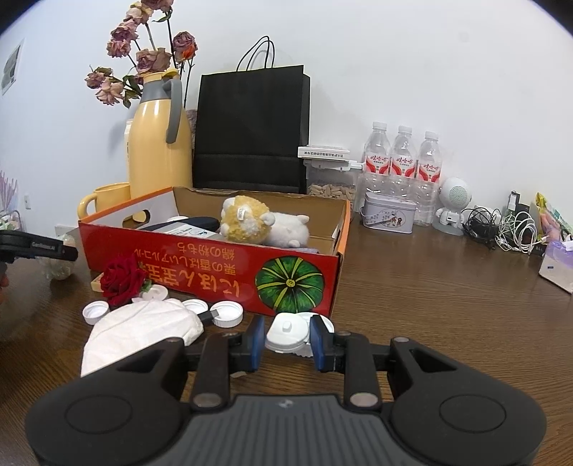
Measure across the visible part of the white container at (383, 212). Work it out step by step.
Actual size ~ 6.9 cm
Edge pixels: (384, 230), (391, 196)
Apparent size = sqrt((391 - 384)**2 + (230 - 196)**2) = 35 px
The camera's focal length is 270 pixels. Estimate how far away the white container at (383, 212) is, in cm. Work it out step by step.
Distance from the camera = focal length * actual size / apparent size = 270 * 6.9 / 35 = 53.2 cm
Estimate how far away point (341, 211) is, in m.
0.411
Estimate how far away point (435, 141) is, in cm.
50.6
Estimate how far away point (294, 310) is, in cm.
23.3
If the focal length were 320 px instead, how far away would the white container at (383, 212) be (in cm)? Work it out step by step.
Distance from the camera = focal length * actual size / apparent size = 320 * 6.9 / 35 = 63.1 cm
